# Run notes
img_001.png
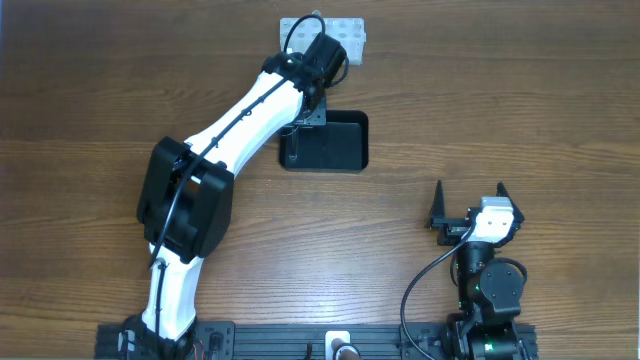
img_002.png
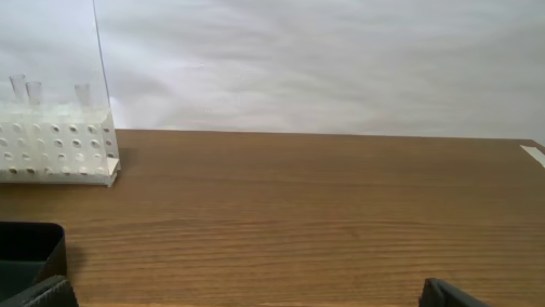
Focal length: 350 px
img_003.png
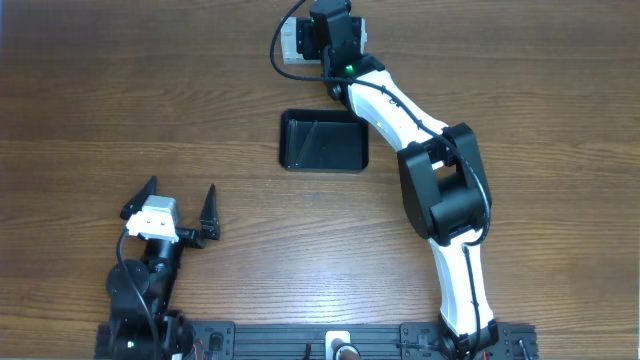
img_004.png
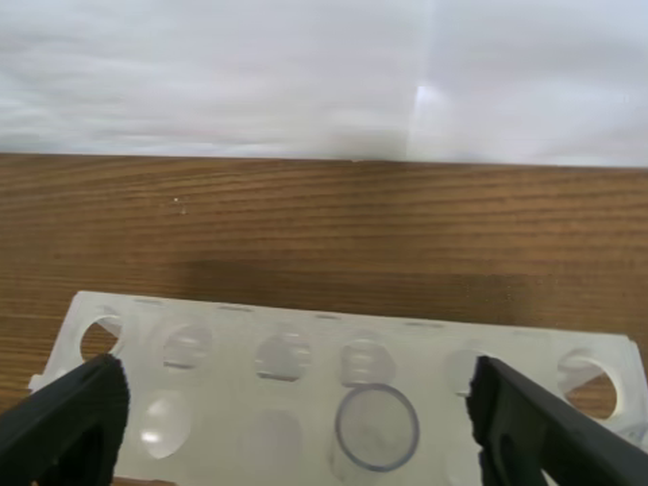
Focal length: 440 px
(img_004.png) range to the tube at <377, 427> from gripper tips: 4 centimetres.
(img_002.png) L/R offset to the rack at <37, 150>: Left 28 centimetres.
